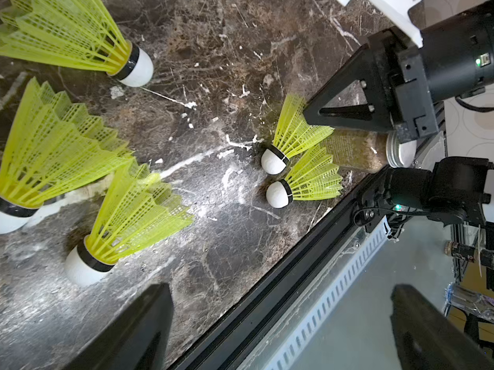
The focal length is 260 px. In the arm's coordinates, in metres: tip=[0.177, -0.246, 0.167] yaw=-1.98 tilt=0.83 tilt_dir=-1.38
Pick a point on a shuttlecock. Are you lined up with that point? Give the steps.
Shuttlecock: at (294, 134)
Going straight down, the gripper lands at: (173, 223)
Offset right in the picture: about 0.129 m
Offset up in the picture: about 0.056 m
Picture right, in the arm's axes = (cos(yaw), sin(yaw)) = (cos(-1.98), sin(-1.98)) = (-0.398, -0.917)
Picture up, in the arm's axes = (-sin(yaw), cos(yaw)) = (0.917, -0.398)
Move = offset right * picture right + offset up * picture up = 0.129 * (-0.398, -0.917) + 0.056 * (0.917, -0.398) = (0.000, -0.141) m
New position = tip + move = (0.177, -0.246) + (0.000, -0.141) = (0.177, -0.387) m
Distance to move = sqrt(0.000^2 + (-0.141)^2) = 0.141 m
Lined up (within 0.02 m)? 0.141 >= 0.02, so no
